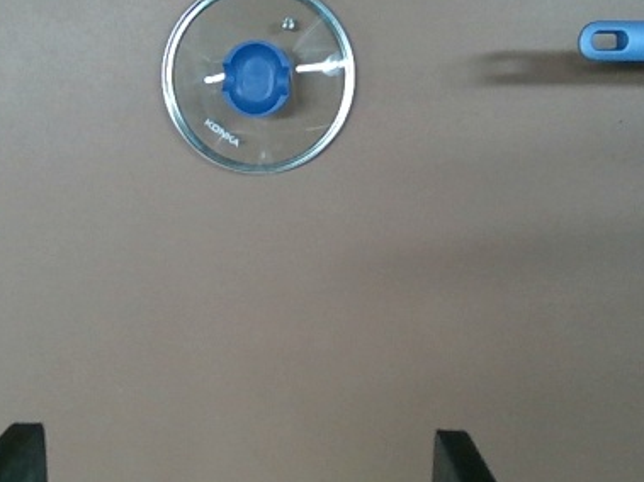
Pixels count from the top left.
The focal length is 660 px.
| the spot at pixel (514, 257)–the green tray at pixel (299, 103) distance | green tray not found |
| farther of the lid and the spot at pixel (371, 291) | the spot at pixel (371, 291) |
